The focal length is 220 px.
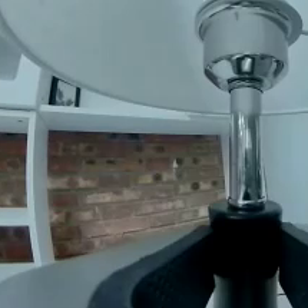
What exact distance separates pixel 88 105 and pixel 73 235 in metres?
0.457

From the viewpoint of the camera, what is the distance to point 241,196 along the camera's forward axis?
0.317 feet

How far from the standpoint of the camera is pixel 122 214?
0.864 metres

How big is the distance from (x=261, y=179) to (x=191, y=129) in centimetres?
72.3

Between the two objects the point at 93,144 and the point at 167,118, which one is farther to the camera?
the point at 93,144

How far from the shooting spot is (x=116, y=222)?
33.66 inches

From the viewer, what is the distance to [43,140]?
0.658 meters

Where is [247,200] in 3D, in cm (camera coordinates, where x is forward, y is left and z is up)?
(9.6, -4.2, -2.3)

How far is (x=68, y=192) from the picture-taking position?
32.07 inches

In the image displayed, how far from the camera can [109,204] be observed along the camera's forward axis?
85.3 cm

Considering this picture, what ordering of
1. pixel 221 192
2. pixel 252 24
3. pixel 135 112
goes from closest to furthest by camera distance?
pixel 252 24, pixel 135 112, pixel 221 192

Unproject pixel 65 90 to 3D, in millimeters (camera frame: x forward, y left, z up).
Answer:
(736, 305, 198)

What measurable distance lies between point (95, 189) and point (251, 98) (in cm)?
81.3

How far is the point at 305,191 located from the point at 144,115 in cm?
79.7

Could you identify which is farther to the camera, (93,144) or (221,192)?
(221,192)

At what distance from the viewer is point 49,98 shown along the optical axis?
684 millimetres

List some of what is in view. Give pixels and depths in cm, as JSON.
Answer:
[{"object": "chrome stem", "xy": [244, 146], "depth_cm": 9.3}]

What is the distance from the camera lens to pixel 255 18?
7.6 cm
